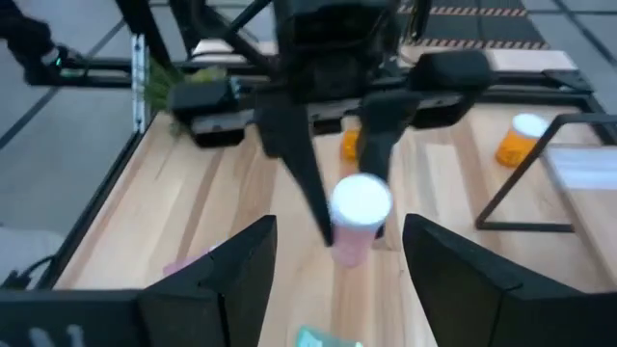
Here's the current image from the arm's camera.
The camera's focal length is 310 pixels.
**Estimate the camera's range to the spot at (212,141).**
Around 8.0 inches

**Less than 10 inches from the camera: is that where the spot at (508,105) is? (Y/N)**
N

**How far into the scene is the spot at (423,55), counting from the camera?**
Around 7.5 inches

**Not the pixel distance, the real one: how far is the spot at (212,141) from the spot at (208,88)?**
Around 1.6 inches

**Tell me the distance from the camera to the spot at (384,142).**
Around 6.8 inches

